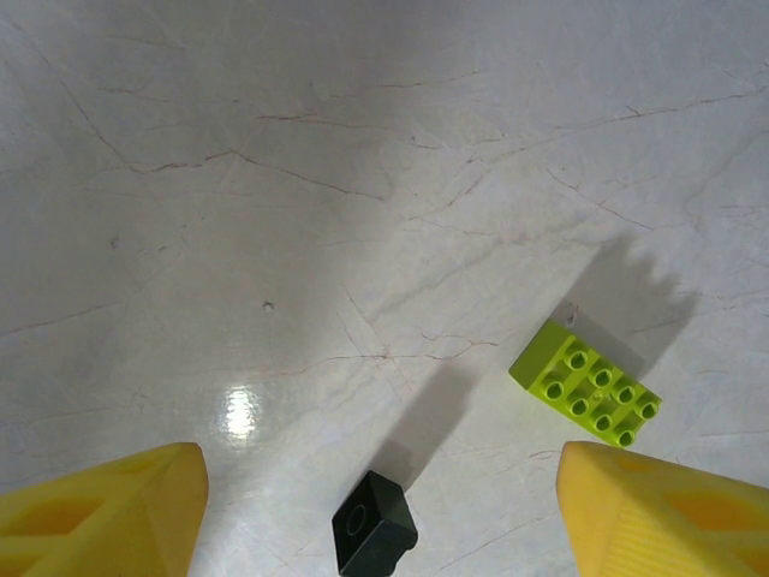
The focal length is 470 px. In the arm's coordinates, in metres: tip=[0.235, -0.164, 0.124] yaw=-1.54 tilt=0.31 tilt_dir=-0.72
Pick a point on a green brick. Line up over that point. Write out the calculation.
Green brick: at (559, 369)
Spot straight below the gripper: (324, 316)
Gap right in the image: about 0.097 m
Gap up in the image: about -0.025 m
Image right, in the arm's axes = (cos(yaw), sin(yaw)) = (cos(-1.54), sin(-1.54)) = (0.031, -1.000)
Image up, in the arm's axes = (-sin(yaw), cos(yaw)) = (1.000, 0.031)
Move = gap right * image right + gap up * image up = 0.097 * (0.031, -1.000) + (-0.025) * (1.000, 0.031) = (-0.022, -0.098) m
Goal = tip + move = (0.235, -0.164) + (-0.022, -0.098) = (0.213, -0.262) m
Distance to move = sqrt((-0.022)^2 + (-0.098)^2) = 0.100 m
Lined up before the move (within 0.02 m)? 0.100 >= 0.02, so no
